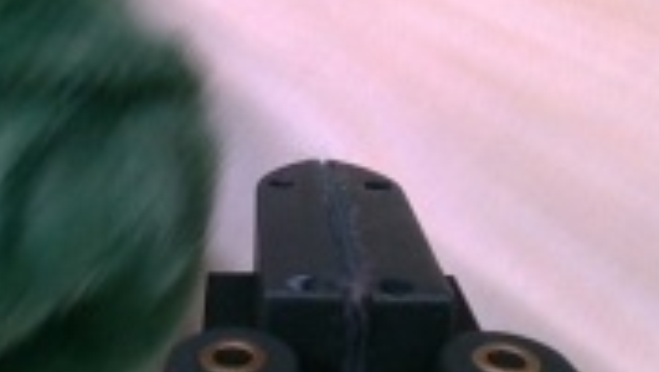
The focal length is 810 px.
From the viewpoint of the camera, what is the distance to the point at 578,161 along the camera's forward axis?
0.537 feet

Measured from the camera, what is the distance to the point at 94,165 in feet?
0.370

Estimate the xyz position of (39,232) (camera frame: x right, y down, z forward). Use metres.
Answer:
(-0.040, 0.006, 0.109)

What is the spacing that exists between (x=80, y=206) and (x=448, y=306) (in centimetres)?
5.8

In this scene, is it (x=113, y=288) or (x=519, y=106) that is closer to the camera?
(x=113, y=288)

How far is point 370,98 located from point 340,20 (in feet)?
0.074

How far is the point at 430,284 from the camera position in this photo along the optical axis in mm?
78

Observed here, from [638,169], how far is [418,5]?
0.058 metres

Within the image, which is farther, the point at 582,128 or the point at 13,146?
the point at 582,128

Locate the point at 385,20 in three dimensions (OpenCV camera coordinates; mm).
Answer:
(12, -37, 183)

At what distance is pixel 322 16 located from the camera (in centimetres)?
18.3

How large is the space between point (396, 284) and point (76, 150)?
0.181 feet

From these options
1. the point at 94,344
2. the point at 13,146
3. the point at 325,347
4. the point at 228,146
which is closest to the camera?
the point at 325,347

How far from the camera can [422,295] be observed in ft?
0.251

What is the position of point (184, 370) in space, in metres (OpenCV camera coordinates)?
(-0.012, 0.016, 0.068)

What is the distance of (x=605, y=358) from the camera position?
14.4 centimetres

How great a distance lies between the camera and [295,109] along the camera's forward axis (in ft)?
0.560

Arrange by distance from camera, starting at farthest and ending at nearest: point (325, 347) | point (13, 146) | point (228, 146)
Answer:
point (228, 146)
point (13, 146)
point (325, 347)

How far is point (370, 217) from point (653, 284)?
8.1cm

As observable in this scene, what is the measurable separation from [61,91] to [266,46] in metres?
0.076

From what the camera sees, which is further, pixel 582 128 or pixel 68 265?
pixel 582 128

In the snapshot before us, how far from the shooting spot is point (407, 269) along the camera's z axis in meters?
0.081

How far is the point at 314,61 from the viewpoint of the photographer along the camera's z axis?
0.581 feet
